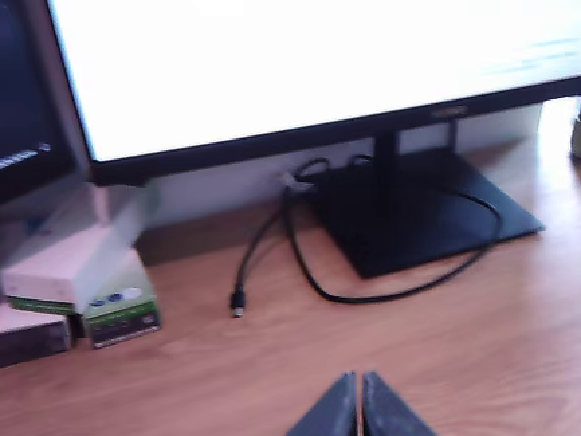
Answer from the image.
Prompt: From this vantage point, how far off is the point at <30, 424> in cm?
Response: about 37.9 centimetres

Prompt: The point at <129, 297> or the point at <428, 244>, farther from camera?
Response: the point at <428, 244>

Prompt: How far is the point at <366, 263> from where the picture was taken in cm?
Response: about 49.5 centimetres

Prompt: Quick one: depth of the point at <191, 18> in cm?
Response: about 39.0 centimetres

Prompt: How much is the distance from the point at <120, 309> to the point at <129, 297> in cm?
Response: about 1.1 centimetres

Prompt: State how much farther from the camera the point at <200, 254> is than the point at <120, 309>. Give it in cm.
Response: about 10.4 centimetres

